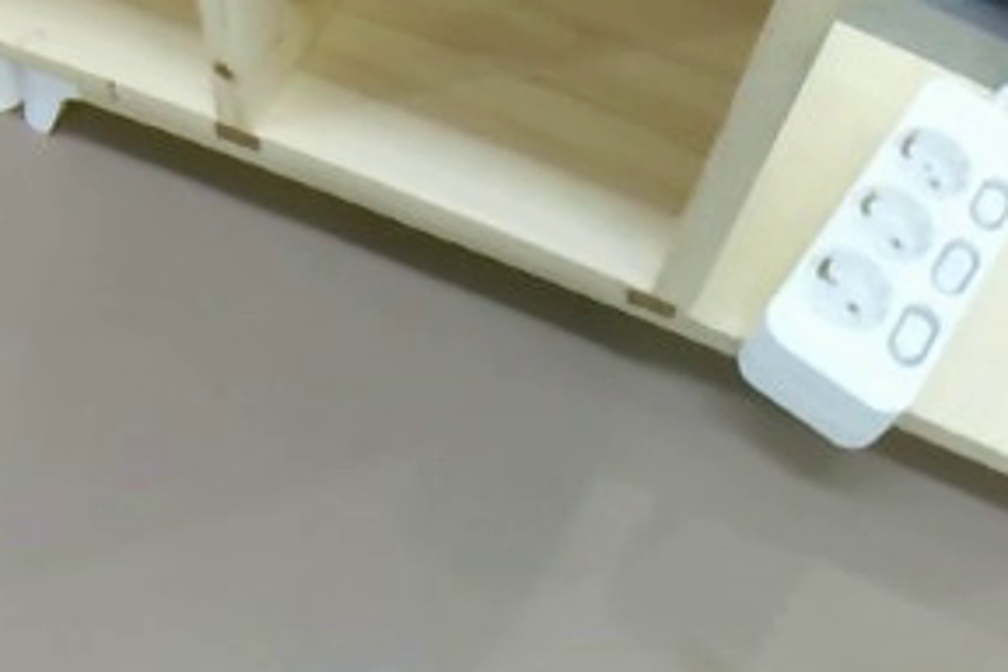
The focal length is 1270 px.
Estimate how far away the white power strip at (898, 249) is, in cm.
53.1
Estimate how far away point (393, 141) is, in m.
0.514
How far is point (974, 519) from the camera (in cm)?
58.4
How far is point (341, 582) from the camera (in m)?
0.519
